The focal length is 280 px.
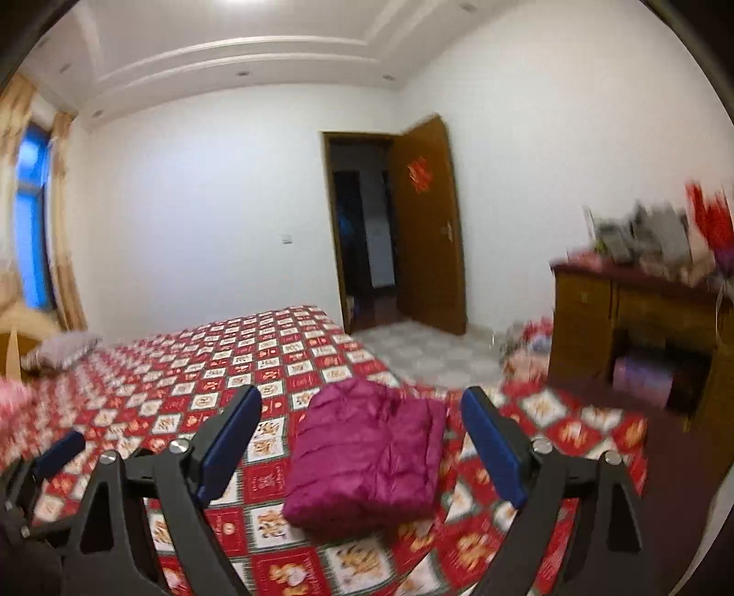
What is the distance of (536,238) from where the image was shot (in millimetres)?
1471

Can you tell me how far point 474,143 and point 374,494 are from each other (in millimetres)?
2211

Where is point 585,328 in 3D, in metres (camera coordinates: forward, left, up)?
(0.841, -0.874, -0.046)

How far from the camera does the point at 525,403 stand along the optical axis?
0.471 m

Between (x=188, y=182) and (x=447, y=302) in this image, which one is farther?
(x=447, y=302)

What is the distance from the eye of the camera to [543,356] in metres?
1.336

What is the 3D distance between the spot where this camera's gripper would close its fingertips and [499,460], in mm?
69

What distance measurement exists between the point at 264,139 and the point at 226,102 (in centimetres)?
57.8

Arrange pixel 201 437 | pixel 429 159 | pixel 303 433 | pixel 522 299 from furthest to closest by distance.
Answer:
pixel 429 159
pixel 522 299
pixel 303 433
pixel 201 437

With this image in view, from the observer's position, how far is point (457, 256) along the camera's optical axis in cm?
220.6

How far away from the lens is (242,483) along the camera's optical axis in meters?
0.406

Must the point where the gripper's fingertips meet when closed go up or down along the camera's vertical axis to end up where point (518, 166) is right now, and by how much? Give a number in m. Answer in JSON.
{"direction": "up", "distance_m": 0.985}

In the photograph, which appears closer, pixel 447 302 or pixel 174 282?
pixel 174 282

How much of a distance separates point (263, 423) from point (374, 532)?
365 millimetres

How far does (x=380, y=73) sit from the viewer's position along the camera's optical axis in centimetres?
201.8

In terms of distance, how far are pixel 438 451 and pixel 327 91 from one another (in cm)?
301.2

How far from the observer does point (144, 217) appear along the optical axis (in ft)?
5.780

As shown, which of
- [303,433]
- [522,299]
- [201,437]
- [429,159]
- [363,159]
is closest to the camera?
[201,437]

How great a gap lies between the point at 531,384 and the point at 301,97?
2854mm

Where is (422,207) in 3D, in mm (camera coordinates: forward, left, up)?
(2428, -578, 993)

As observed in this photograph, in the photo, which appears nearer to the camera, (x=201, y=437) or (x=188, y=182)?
(x=201, y=437)

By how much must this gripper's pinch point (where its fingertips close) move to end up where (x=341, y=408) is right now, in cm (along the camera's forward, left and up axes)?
(36.1, 3.2, -12.8)

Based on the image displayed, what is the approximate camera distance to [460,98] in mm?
1632

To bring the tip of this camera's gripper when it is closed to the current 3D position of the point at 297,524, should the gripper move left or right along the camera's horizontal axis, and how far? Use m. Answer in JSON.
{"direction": "left", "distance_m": 0.087}

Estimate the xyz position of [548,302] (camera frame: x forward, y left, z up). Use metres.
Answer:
(1.496, -1.188, 0.086)

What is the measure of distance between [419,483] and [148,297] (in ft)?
8.040

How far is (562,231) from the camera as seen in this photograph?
1.265 m
